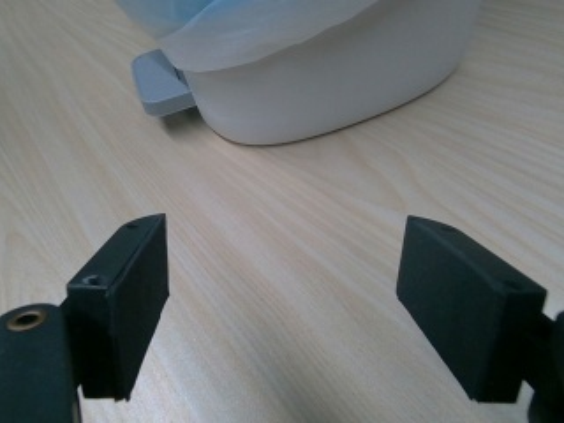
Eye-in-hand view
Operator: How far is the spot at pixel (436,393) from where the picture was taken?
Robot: Approximately 140 millimetres
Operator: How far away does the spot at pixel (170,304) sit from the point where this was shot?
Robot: Approximately 172 millimetres
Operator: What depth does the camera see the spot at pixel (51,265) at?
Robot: Approximately 192 millimetres
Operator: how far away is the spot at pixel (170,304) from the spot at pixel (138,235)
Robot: Approximately 97 millimetres
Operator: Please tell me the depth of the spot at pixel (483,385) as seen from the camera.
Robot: Approximately 74 millimetres
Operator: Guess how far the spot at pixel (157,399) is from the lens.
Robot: Approximately 146 millimetres
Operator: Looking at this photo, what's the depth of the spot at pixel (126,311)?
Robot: Approximately 70 millimetres
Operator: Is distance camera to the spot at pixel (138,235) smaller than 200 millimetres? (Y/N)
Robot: Y
